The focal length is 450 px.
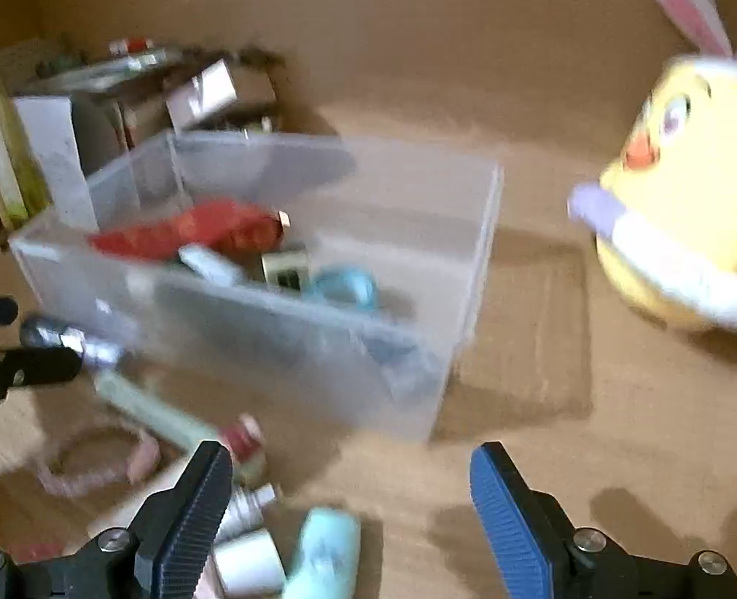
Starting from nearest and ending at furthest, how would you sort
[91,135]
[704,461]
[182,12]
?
[704,461]
[91,135]
[182,12]

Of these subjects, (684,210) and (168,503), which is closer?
(168,503)

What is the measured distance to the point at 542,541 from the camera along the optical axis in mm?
70

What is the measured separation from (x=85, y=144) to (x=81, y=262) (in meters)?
0.192

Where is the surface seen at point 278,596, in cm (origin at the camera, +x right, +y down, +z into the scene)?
(-3.4, 11.3, 14.3)

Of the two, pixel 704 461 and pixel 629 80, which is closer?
pixel 704 461

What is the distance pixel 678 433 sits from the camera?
196 millimetres

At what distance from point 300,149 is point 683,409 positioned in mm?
293

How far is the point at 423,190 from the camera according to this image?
288 mm

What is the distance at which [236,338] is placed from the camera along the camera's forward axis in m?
0.192

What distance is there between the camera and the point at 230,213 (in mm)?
296

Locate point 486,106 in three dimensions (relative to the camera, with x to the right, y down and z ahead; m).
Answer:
(0.099, -0.163, 0.346)

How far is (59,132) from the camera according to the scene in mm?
303

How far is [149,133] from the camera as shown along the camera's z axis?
358 millimetres

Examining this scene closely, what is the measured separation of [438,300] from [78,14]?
0.535 m

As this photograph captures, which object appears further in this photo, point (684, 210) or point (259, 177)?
point (259, 177)

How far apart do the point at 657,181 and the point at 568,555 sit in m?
0.221

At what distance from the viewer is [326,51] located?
35.8 cm

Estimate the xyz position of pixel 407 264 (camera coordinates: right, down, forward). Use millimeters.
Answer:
(27, -24, 308)

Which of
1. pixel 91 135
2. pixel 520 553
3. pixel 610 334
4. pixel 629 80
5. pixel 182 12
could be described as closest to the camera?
pixel 520 553

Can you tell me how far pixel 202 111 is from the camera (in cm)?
34.5

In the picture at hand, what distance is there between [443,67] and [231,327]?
0.282 m

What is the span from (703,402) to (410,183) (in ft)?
0.762
